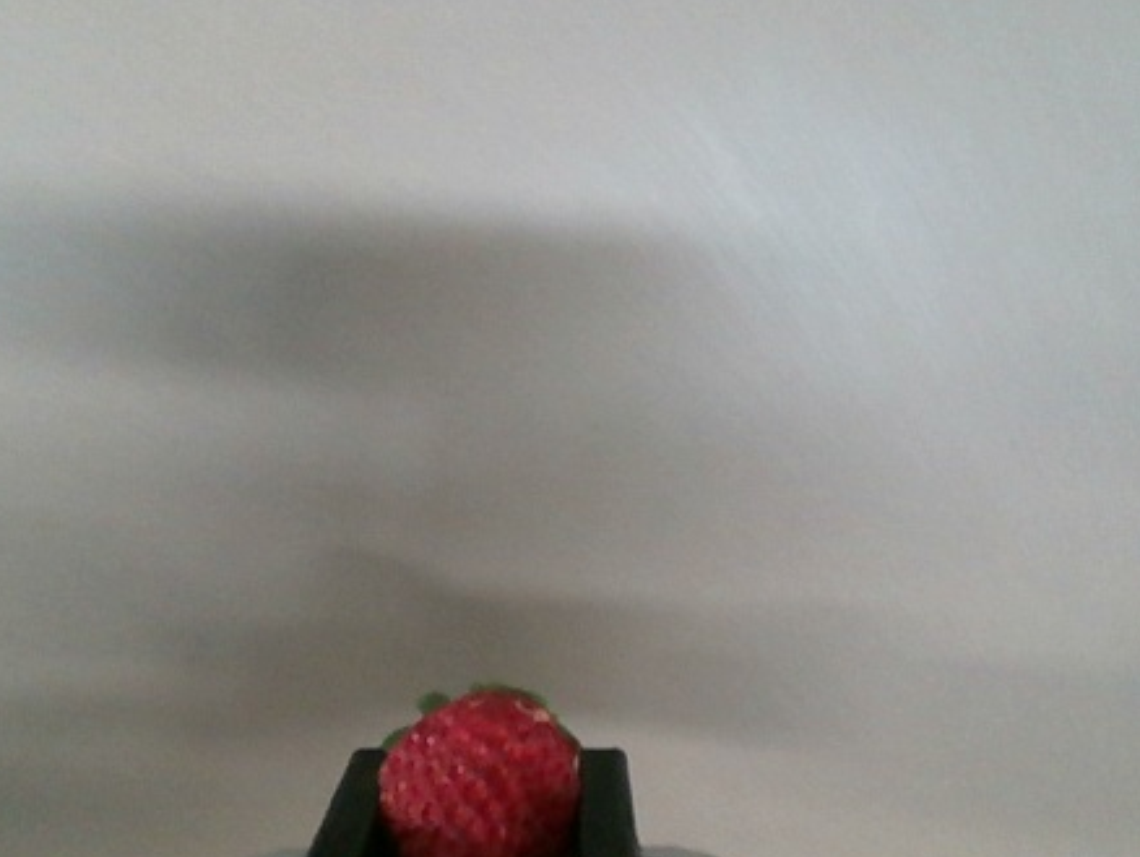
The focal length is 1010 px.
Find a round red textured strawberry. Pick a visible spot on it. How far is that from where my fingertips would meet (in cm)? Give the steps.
Where the fingertips would meet: at (489, 806), depth ~ 16.4 cm
Round red textured strawberry: at (482, 774), depth ~ 13.3 cm
Ahead = object depth - fingertip depth = 13.3 - 16.4 = -3.1 cm
Right of the fingertips ~ 0.1 cm
Down from the fingertips ~ -1.5 cm
Straight-line distance = sqrt(ahead**2 + right**2 + down**2) = sqrt((-3.1)**2 + 0.1**2 + (-1.5)**2) = 3.4 cm
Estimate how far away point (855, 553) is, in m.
0.217
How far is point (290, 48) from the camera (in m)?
0.202
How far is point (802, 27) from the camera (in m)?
0.198
